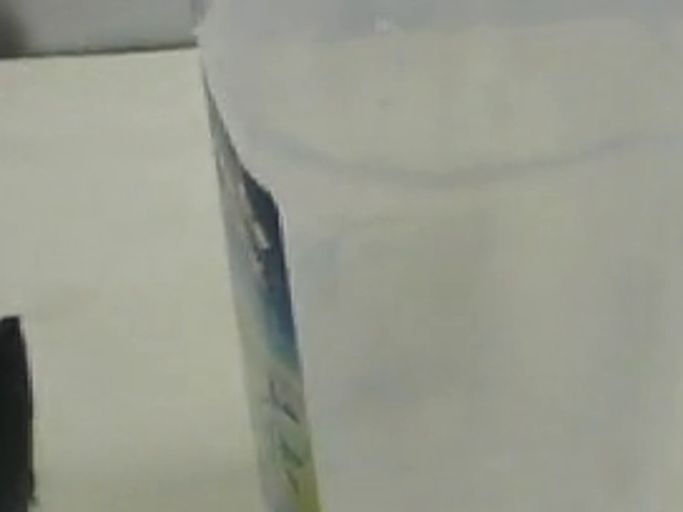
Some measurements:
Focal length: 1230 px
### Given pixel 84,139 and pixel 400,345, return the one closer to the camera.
pixel 400,345

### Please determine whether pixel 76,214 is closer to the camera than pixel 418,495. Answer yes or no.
no

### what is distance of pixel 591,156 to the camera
13.9 centimeters

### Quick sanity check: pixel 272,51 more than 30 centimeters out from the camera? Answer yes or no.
no

